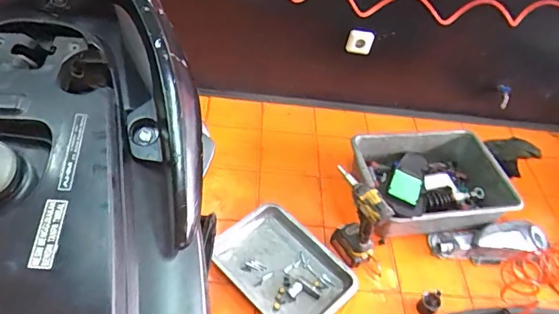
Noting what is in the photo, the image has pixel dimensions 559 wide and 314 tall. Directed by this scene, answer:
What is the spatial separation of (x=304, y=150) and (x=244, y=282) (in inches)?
19.94

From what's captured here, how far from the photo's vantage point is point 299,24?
140.5 cm

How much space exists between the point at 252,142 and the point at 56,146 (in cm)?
112.3

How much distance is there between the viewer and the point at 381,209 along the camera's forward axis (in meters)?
1.07

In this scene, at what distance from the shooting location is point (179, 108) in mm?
405

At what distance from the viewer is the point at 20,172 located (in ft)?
1.32

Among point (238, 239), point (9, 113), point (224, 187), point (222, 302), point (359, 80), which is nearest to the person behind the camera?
point (9, 113)

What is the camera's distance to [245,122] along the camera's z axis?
155.0cm

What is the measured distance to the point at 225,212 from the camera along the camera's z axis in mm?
1362

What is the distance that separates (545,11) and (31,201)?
4.590 feet

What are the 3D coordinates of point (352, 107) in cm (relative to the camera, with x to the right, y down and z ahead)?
(27.8, -19.1, 169.5)

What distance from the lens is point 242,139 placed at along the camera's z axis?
148.8cm

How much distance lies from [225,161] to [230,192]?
10.3 cm

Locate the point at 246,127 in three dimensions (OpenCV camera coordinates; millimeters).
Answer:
(-112, -103, 1527)

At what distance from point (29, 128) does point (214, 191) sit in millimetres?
980

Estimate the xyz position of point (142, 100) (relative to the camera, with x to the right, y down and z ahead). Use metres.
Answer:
(-0.136, -0.056, 0.442)

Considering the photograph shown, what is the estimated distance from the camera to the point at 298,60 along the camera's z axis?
1582mm

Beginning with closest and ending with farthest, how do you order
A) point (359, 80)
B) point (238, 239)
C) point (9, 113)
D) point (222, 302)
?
1. point (9, 113)
2. point (222, 302)
3. point (238, 239)
4. point (359, 80)

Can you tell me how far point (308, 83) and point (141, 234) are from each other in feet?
4.40

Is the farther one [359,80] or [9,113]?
[359,80]

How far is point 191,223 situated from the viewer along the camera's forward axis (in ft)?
1.28

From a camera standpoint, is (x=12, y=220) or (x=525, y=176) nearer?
(x=12, y=220)

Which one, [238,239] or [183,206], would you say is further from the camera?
[238,239]
